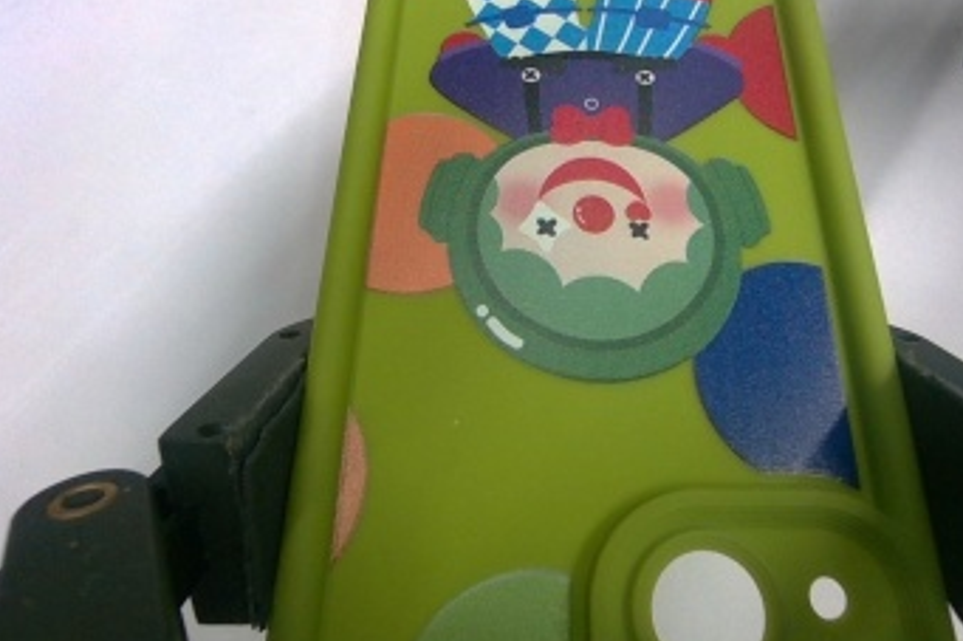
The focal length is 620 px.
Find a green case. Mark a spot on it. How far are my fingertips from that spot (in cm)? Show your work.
Where the fingertips would meet: pixel (586, 351), depth ≈ 11.4 cm
Green case: pixel (605, 472), depth ≈ 6.7 cm
Ahead = object depth − fingertip depth = 6.7 − 11.4 = -4.7 cm
Right of the fingertips ≈ -0.2 cm
Down from the fingertips ≈ 1.0 cm
Total distance = √(ahead² + right² + down²) = √((-4.7)² + (-0.2)² + 1.0²) = 4.8 cm
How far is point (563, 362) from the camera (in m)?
0.071
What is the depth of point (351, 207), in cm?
7.7
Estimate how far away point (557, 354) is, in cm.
7.1
